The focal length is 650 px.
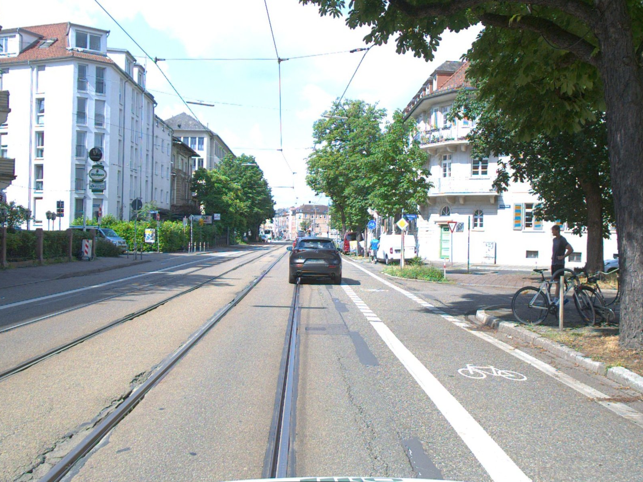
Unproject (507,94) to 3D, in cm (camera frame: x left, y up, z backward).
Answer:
(-397, 297, -1384)

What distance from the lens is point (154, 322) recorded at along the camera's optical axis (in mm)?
11428

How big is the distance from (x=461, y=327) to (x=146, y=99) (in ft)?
205

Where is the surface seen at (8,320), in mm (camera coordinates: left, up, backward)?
(5511, -1336, -11380)

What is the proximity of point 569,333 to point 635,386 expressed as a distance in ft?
10.7

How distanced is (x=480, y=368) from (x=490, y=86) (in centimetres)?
721

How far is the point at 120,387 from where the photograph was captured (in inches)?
257

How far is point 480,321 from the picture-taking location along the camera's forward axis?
13.5 meters

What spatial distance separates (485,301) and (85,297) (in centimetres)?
1034

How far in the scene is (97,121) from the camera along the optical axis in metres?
55.7

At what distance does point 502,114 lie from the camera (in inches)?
551

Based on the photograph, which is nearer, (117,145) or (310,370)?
(310,370)

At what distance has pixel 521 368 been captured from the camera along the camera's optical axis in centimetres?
824

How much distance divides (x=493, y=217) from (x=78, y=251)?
25.9 m

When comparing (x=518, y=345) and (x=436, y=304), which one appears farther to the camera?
(x=436, y=304)

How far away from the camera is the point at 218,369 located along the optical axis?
7550 millimetres

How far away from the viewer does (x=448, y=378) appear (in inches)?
292

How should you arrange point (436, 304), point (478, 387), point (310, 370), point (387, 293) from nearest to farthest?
point (478, 387) < point (310, 370) < point (436, 304) < point (387, 293)

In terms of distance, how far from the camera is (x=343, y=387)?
268 inches

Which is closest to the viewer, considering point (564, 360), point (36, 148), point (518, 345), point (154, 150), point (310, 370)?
point (310, 370)

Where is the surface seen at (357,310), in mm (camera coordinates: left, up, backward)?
(-795, -1437, -14141)

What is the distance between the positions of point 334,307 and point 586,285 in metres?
5.39
